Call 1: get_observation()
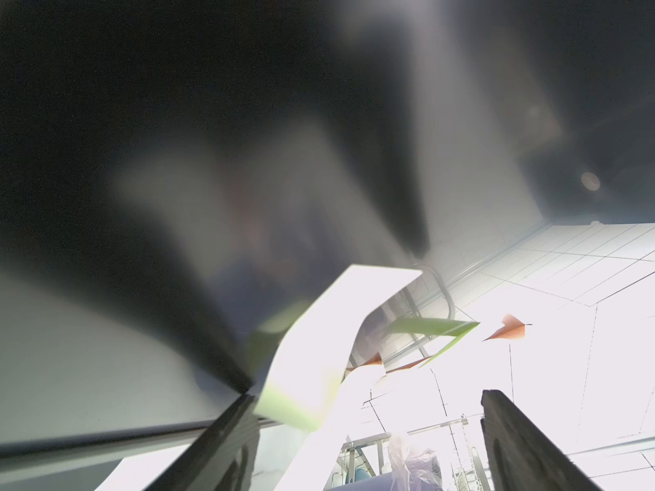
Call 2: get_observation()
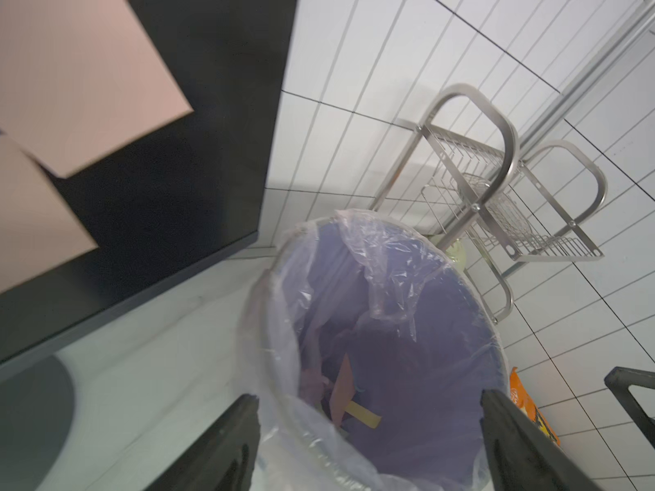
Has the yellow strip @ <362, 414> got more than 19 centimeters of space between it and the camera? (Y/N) Y
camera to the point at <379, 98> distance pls 41.5 centimeters
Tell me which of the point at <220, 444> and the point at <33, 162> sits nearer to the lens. the point at <220, 444>
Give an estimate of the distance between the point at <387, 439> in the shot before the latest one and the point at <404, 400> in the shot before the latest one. 8.1 centimeters
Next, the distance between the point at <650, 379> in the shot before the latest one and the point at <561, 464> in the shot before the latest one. 85.4 centimeters
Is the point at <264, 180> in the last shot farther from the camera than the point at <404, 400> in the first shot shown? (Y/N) N
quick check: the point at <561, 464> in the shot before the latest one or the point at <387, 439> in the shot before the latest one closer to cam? the point at <561, 464> in the shot before the latest one
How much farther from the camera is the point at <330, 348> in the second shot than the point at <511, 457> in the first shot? 31.3 centimeters
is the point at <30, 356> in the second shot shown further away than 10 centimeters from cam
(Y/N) Y
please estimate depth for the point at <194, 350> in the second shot 42.2 centimeters
